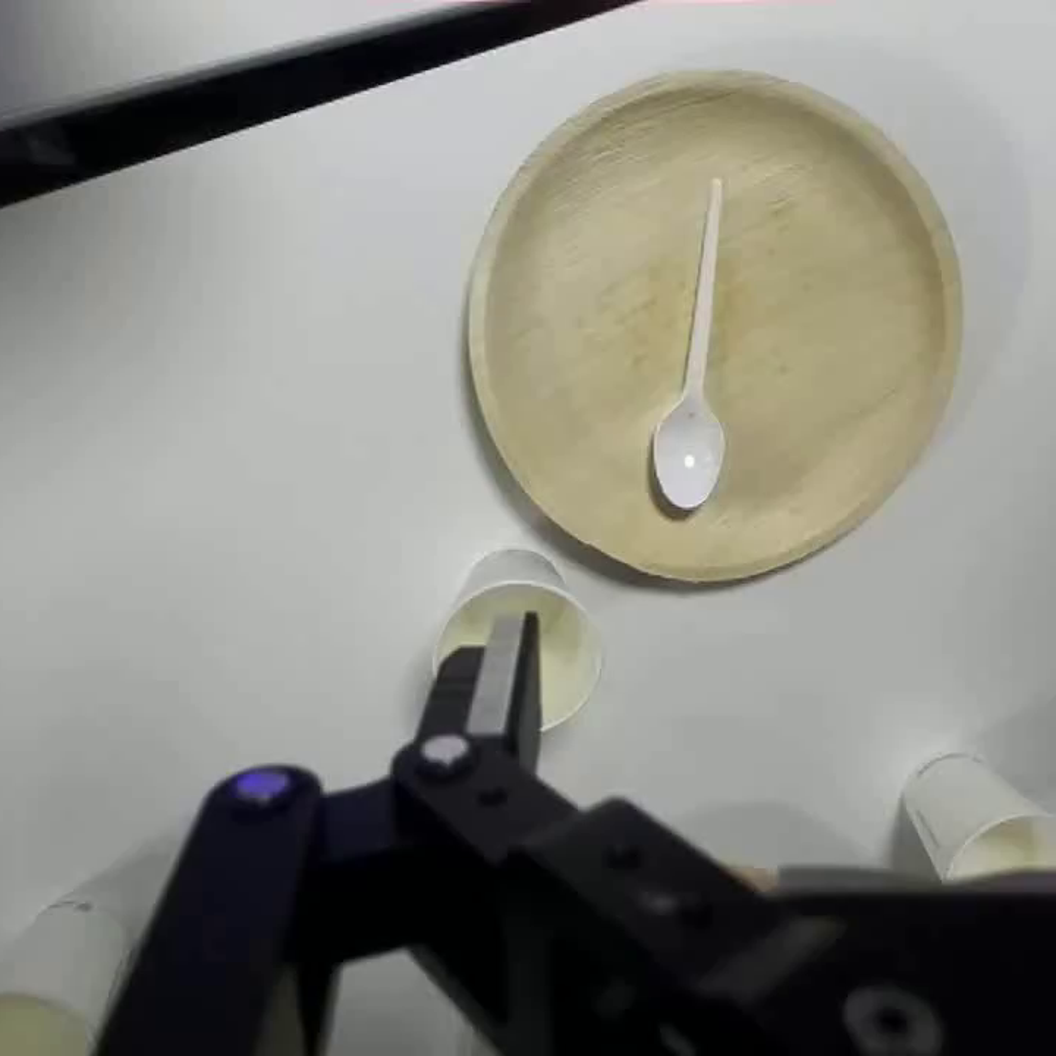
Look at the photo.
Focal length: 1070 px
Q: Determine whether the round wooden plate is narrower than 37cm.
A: Yes.
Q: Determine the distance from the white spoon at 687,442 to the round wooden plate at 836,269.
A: 11cm.
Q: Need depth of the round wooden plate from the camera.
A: 54cm.
